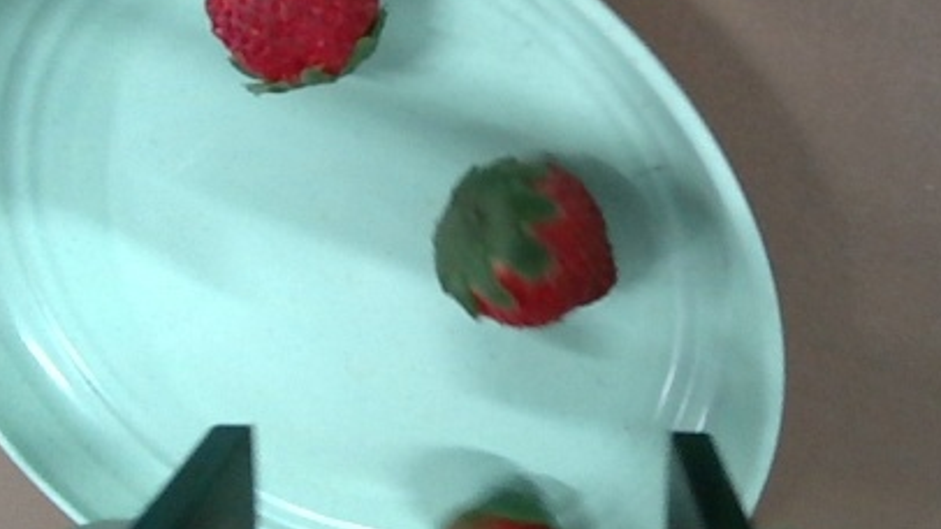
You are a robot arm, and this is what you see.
TCP to the mint-green plate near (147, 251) along tool axis:
5.7 cm
gripper centering move for the mint-green plate:
8.0 cm to the left, then 3.5 cm up
Wrist camera up/down from the tool axis toward the strawberry near (295, 10):
up
lateral move to align with the strawberry near (295, 10):
2.7 cm to the left
